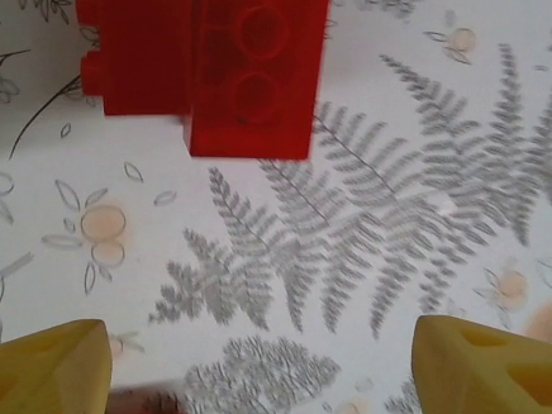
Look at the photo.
Up/down (gripper camera) from the gripper's centerline to the red lego @ (257, 12) - Up.
